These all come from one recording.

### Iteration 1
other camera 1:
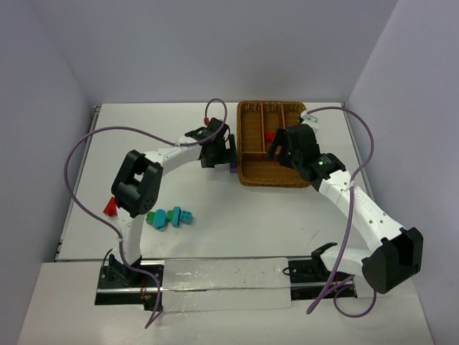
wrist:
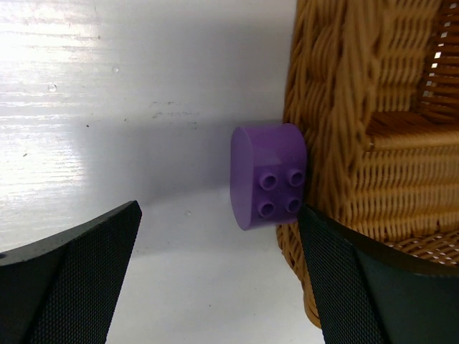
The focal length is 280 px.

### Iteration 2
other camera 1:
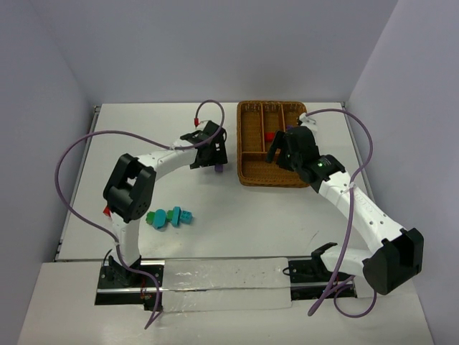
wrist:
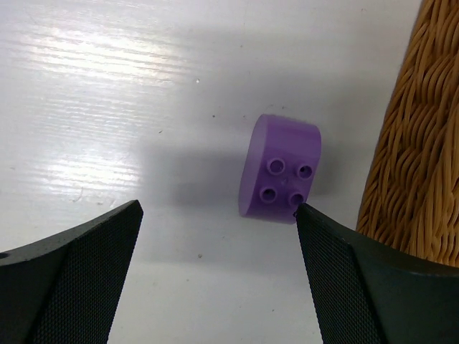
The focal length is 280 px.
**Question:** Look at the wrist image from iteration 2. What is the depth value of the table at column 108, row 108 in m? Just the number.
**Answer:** 0.167

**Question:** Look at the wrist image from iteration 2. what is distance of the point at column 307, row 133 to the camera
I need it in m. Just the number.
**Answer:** 0.147

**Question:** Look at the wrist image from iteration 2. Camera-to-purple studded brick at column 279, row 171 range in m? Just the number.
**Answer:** 0.143

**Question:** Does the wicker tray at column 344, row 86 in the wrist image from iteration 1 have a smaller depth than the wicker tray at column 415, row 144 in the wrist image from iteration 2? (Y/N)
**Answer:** Y

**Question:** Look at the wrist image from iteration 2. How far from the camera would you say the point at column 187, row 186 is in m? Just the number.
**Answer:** 0.186

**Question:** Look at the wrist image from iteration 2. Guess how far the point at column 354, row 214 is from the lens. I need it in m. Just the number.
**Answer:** 0.203

